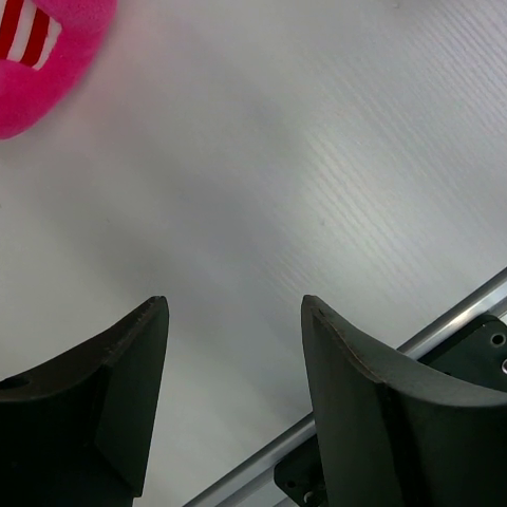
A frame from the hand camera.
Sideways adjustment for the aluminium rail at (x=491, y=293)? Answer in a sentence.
The horizontal offset in the image from the tool tip to the aluminium rail at (x=491, y=293) is 0.167 m to the right.
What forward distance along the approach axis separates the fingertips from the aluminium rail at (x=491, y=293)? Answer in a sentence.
For the fingertips to be even with the aluminium rail at (x=491, y=293), the arm must advance 0.071 m.
